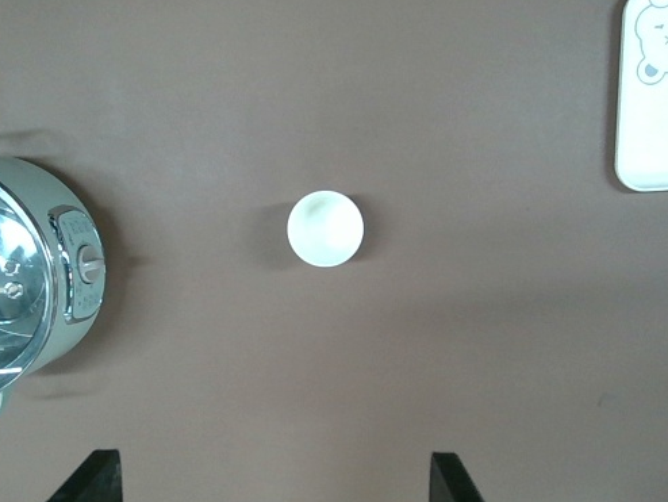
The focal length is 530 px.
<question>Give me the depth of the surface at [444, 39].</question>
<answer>approx. 59.8 centimeters</answer>
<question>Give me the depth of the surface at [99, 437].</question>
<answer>approx. 64.1 centimeters</answer>
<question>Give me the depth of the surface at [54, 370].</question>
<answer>approx. 62.9 centimeters</answer>
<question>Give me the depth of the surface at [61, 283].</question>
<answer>approx. 49.7 centimeters</answer>
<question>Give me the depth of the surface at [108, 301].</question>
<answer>approx. 62.1 centimeters</answer>
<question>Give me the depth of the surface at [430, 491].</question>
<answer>approx. 14.8 centimeters</answer>
